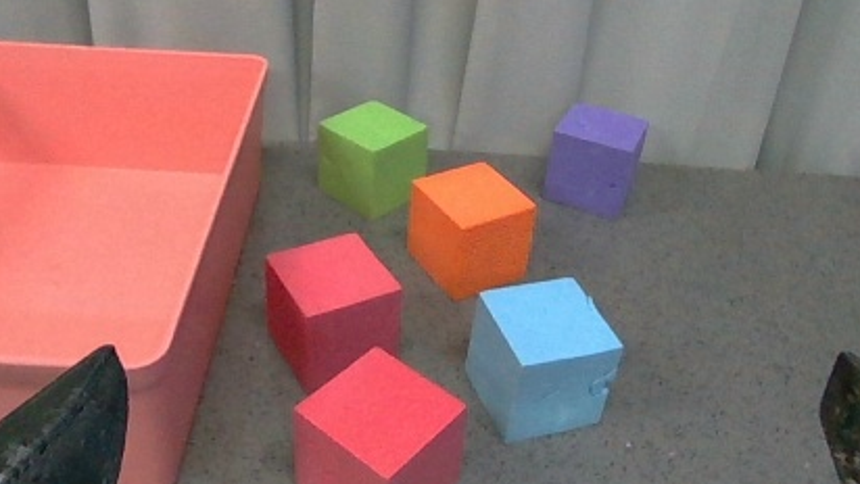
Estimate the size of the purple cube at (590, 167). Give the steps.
True size ~ 8.1 cm
Edges: (579, 207), (607, 109)
Size in pixels = sqrt((607 - 579)**2 + (207 - 109)**2) = 102 px
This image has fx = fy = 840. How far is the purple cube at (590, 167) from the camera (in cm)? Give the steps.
Distance = focal length * true size / size in pixels = 840 * 8.1 / 102 = 66.7 cm
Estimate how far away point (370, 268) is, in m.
0.483
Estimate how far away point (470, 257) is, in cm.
53.8
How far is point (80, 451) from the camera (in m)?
0.086
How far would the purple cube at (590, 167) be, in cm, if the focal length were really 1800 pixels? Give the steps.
Distance = focal length * true size / size in pixels = 1800 * 8.1 / 102 = 142.9 cm
